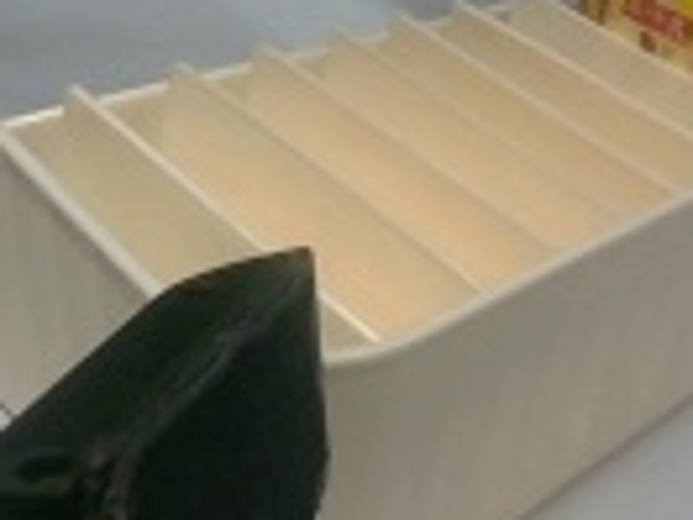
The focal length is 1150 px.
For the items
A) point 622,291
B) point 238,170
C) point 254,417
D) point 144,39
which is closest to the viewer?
point 254,417

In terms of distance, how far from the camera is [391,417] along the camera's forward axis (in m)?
0.192

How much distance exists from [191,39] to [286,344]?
37.6 cm

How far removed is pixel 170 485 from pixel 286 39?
1.306 ft

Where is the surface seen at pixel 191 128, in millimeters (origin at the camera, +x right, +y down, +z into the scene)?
(-38, -34, 316)

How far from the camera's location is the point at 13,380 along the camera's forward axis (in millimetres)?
269

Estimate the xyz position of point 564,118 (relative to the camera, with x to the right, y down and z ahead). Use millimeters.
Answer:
(65, -43, 339)

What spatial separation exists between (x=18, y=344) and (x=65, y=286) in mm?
43

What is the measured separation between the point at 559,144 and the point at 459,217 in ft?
0.136

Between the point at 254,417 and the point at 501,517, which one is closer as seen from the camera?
the point at 254,417

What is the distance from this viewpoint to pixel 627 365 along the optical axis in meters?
0.251

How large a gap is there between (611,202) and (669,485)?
0.077 meters

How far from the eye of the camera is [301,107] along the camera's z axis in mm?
334

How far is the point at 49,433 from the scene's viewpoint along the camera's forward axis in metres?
0.074

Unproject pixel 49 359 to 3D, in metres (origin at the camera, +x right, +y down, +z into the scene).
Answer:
(-0.055, 0.020, 0.244)

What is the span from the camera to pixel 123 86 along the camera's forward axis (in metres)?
0.420

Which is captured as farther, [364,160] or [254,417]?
[364,160]

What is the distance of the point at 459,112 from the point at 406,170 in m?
0.031

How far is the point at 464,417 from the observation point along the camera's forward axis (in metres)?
0.211

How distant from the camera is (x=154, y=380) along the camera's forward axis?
78 mm

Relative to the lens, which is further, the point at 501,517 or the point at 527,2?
the point at 527,2

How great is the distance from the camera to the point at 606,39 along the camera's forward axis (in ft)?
1.138

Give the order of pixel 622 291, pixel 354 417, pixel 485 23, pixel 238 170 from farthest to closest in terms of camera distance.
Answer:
pixel 485 23 > pixel 238 170 > pixel 622 291 > pixel 354 417
